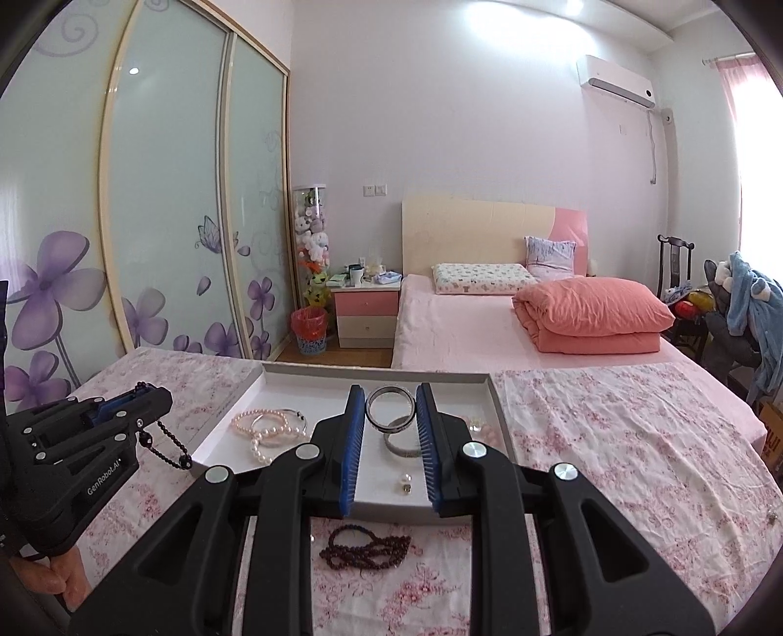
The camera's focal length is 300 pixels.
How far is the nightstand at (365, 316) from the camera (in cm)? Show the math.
True size ≈ 46.0 cm
Edge pixels: (365, 283), (365, 347)
Size in the image = 347 - 283 = 64 px
Distance from the camera = focal length * true size / size in the image = 300 * 46.0 / 64 = 215.6 cm
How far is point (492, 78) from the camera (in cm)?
170.6
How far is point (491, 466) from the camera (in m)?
0.07
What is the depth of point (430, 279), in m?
2.10
